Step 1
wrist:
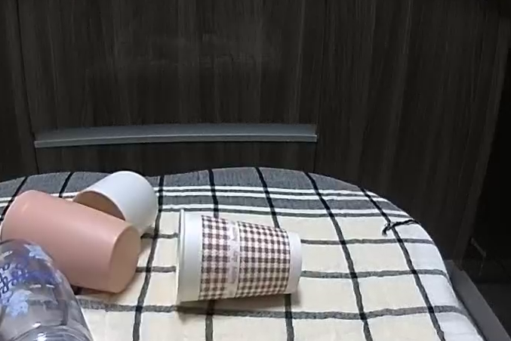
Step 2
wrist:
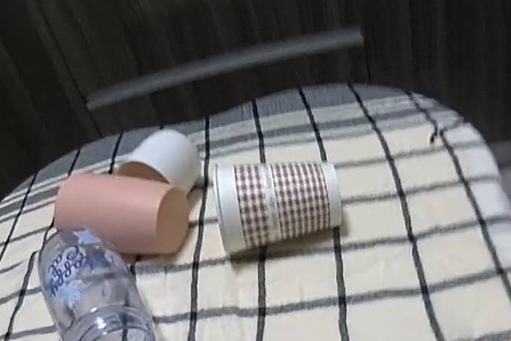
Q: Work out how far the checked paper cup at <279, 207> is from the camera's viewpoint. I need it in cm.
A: 33.7 cm
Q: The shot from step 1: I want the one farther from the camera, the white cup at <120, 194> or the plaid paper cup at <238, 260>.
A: The white cup
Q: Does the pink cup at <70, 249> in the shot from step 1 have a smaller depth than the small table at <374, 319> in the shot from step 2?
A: No
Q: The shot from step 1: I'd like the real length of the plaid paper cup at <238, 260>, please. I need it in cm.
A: 9.3 cm
